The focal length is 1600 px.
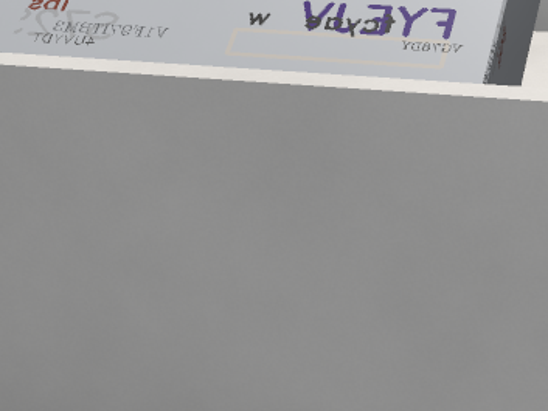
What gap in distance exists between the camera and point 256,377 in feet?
1.290

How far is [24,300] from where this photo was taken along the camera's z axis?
406mm

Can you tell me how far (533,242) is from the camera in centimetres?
35.4

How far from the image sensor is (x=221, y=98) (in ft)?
1.196

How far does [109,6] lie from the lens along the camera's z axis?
0.436 m

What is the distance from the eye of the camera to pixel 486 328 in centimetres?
36.7
